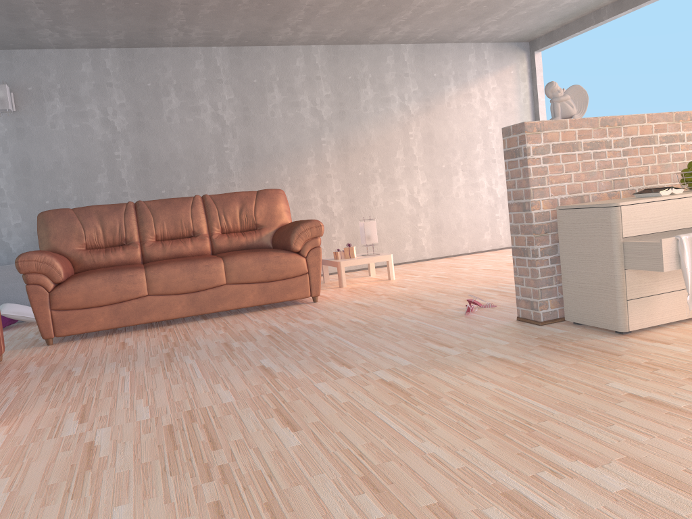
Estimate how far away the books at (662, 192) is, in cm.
300.1
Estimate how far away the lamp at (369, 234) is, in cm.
575.8
